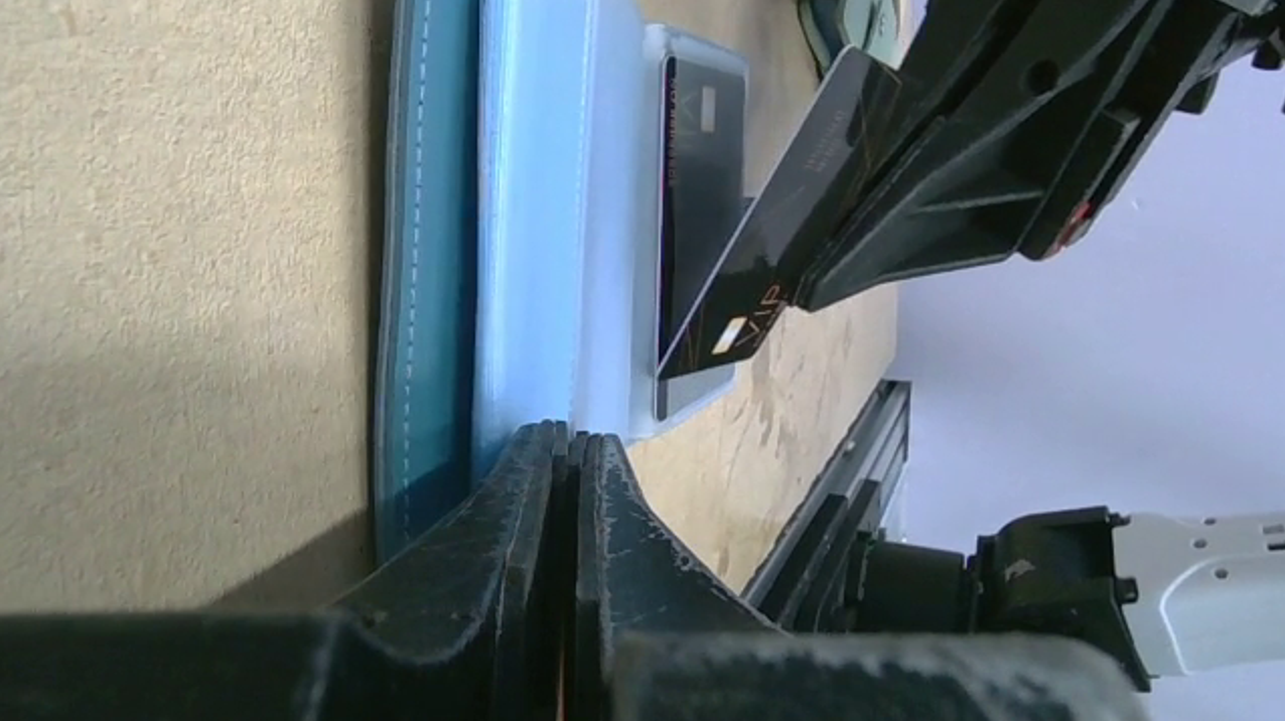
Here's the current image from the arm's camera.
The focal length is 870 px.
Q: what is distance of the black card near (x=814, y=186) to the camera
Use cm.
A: 22.7 cm
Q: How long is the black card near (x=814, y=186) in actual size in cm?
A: 9.1 cm
